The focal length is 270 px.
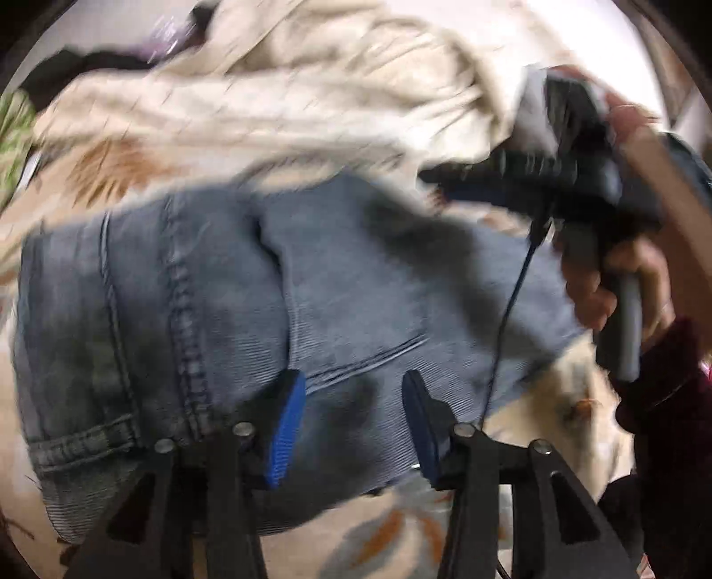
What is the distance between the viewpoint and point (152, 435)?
0.263 ft

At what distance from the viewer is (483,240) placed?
0.275 meters

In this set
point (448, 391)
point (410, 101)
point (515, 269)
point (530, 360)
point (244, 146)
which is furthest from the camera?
point (410, 101)

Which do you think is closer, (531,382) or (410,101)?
(531,382)

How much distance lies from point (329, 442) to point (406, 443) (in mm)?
40

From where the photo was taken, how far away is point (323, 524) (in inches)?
4.05

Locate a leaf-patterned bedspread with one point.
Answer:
(112, 165)

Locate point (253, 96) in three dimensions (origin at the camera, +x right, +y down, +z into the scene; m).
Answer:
(-0.122, -0.258, 0.248)

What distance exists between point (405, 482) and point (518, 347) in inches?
6.48

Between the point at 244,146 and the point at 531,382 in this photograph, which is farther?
the point at 244,146

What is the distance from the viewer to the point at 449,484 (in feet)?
0.199

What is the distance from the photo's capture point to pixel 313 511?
0.303 feet

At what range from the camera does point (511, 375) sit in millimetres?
196

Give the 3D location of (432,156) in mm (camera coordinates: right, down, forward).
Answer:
(127, -231, 368)

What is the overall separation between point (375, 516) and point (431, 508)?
38mm

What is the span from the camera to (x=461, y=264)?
0.231 metres

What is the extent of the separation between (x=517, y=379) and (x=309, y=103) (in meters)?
0.395

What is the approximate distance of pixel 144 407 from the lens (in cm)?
8.3
